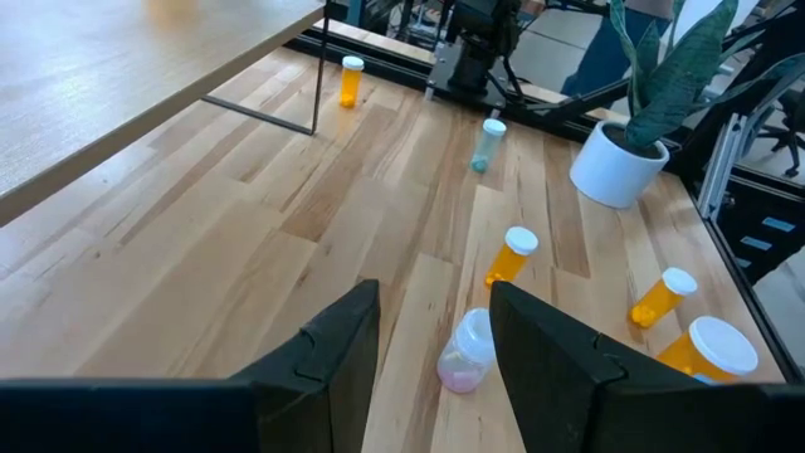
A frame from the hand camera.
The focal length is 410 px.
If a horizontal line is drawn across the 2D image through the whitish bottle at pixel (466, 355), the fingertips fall above it.
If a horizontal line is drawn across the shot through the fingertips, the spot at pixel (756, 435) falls below it.
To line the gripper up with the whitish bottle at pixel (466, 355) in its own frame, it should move 0.03 metres to the right and 0.11 metres down.
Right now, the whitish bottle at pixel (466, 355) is 0.17 metres from the gripper tips.
